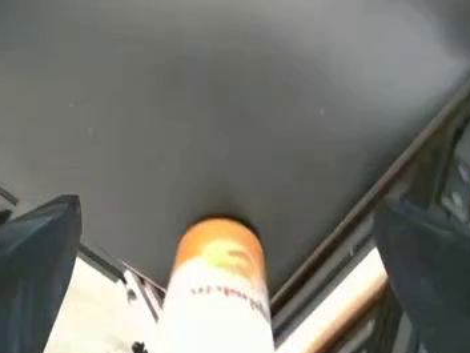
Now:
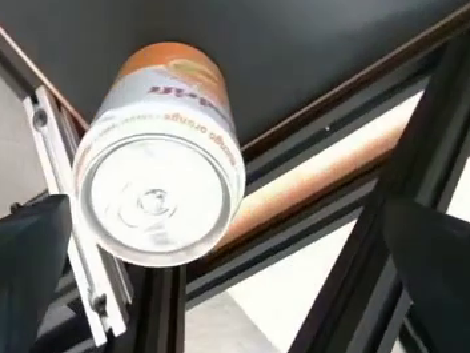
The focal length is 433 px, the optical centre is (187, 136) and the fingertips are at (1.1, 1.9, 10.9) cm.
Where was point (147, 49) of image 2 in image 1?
[194, 232]
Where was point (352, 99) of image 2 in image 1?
[367, 218]
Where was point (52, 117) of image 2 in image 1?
[139, 293]
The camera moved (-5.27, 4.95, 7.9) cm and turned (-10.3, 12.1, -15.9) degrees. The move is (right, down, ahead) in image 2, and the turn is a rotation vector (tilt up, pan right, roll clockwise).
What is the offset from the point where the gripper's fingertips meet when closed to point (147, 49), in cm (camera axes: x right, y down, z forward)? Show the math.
Match in image 1: (194, 232)
Lens distortion: small
Without the rotation = (194, 232) rotated by (10.3, -12.1, 15.9) degrees = (87, 140)
Parallax in y = 140 - 49 = 91 px
Pixels from centre = 140 - 136 = 4 px
Depth = (focal length * move down - pixels from centre * move ahead) / parallax = (433 * 4.95 - 4 * 7.9) / 91 = (2143.35 - 31.6) / 91 = 2111.75 / 91 = 23.2 cm
Right of the camera = (x - centre x) * depth / focal length = (147 - 187) * 23.2 / 433 = -2.1 cm
Down from the camera = (y - centre y) * depth / focal length = (49 - 136) * 23.2 / 433 = -4.7 cm
From the fingertips = (right, down, depth) - fingertips = (-2.1, -4.7, 23.2) - (1.1, 1.9, 10.9) = (-3.2, -6.6, 12.3) cm
Would the fingertips close on that exact spot? no
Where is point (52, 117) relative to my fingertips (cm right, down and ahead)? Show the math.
Match in image 1: (139, 293)
Lens distortion: small
Without the rotation = (139, 293) rotated by (10.3, -12.1, 15.9) degrees = (16, 185)
Parallax in y = 185 - 117 = 68 px
Pixels from centre = 185 - 136 = 49 px
Depth = (focal length * move down - pixels from centre * move ahead) / parallax = (433 * 4.95 - 49 * 7.9) / 68 = (2143.35 - 387.1) / 68 = 1756.25 / 68 = 25.8 cm
Right of the camera = (x - centre x) * depth / focal length = (52 - 187) * 25.8 / 433 = -8.0 cm
Down from the camera = (y - centre y) * depth / focal length = (117 - 136) * 25.8 / 433 = -1.1 cm
From the fingertips = (right, down, depth) - fingertips = (-8.0, -1.1, 25.8) - (1.1, 1.9, 10.9) = (-9.1, -3.0, 14.9) cm
Would the fingertips close on that exact spot? no
